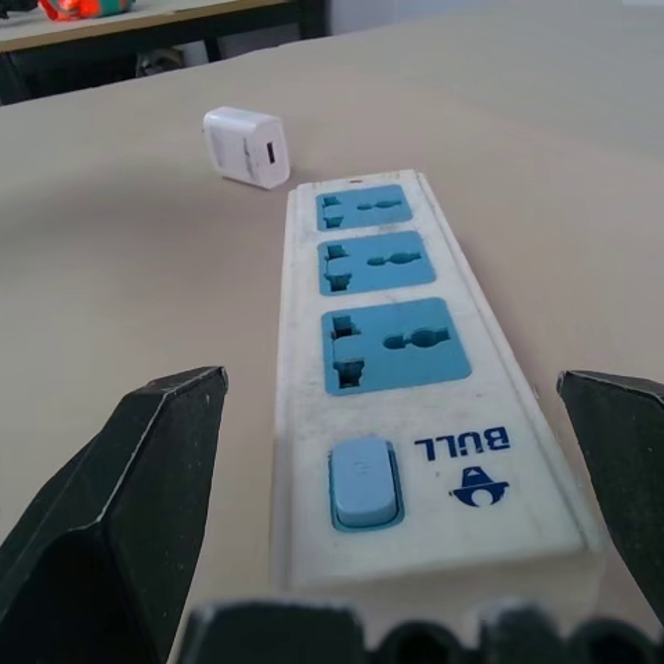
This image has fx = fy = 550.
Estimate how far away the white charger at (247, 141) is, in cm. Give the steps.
Physical size ~ 4.2 cm
Edge pixels: (240, 182), (253, 113)
Size in pixels = sqrt((253 - 240)**2 + (182 - 113)**2) = 70 px
Distance from the camera = focal length * physical size / size in pixels = 550 * 4.2 / 70 = 33.0 cm
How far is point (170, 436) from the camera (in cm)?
7.5
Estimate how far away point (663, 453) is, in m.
0.07
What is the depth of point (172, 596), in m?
0.07
